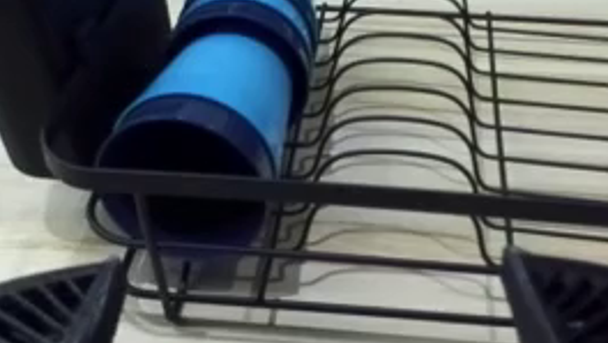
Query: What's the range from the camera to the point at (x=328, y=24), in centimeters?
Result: 58
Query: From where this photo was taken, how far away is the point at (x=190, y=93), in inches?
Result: 14
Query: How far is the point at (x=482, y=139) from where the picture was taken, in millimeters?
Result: 480
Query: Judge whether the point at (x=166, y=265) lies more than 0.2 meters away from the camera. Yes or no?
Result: Yes.
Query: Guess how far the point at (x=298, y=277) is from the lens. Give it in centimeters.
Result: 40
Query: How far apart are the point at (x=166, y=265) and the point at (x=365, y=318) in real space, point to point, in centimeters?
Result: 10
